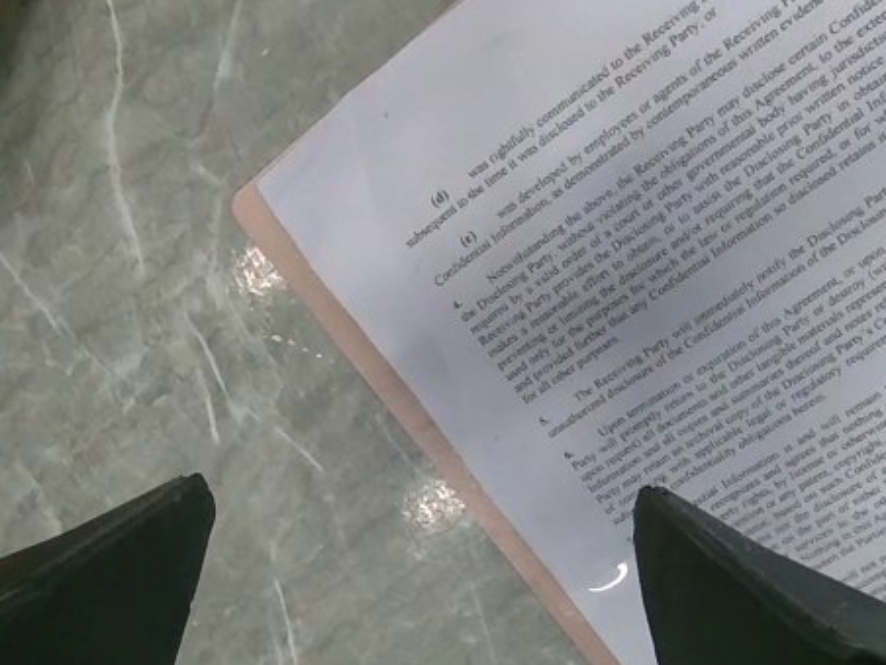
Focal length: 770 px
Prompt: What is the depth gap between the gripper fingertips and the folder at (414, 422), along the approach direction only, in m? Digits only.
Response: 0.063

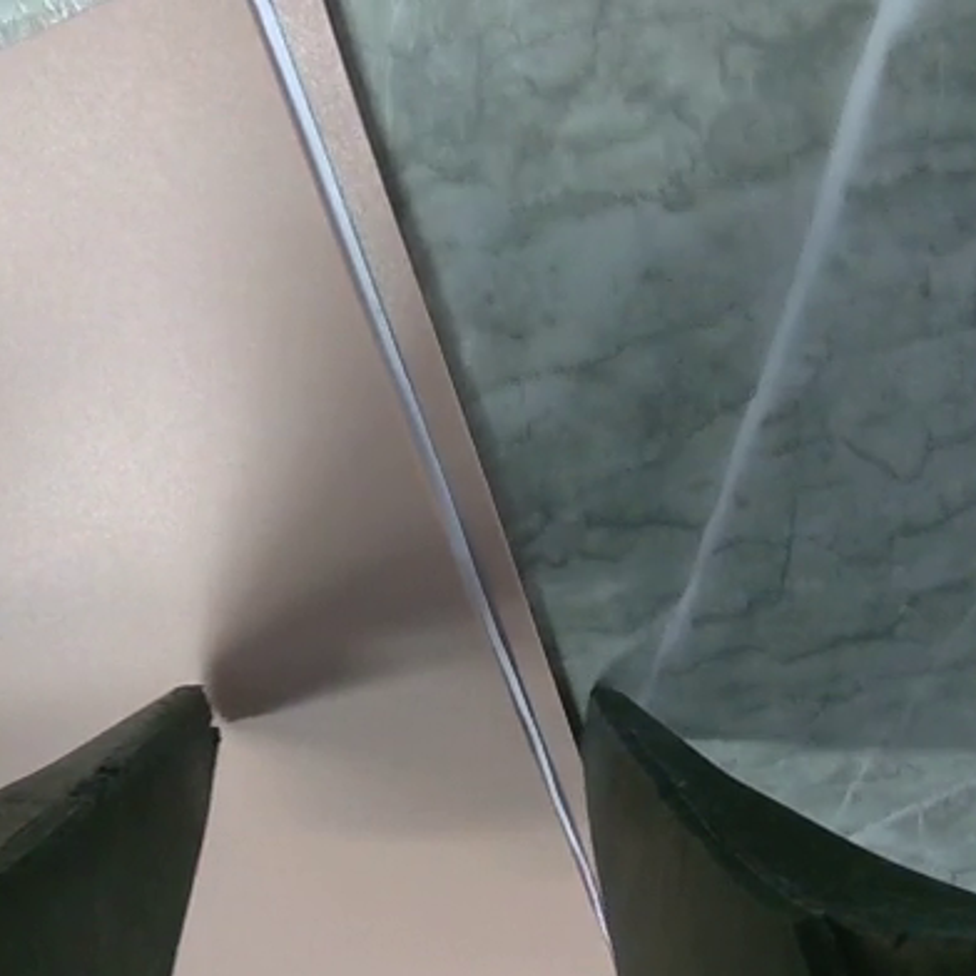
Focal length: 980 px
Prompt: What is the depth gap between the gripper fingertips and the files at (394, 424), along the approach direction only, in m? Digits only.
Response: 0.017

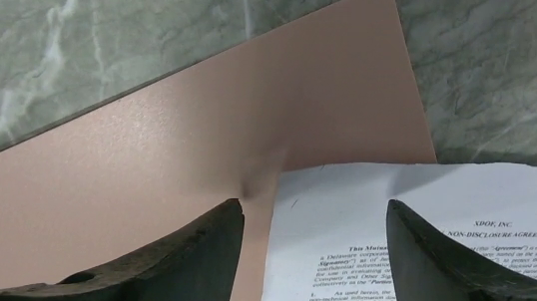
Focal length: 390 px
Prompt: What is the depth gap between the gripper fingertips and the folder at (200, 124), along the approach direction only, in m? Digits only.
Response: 0.017

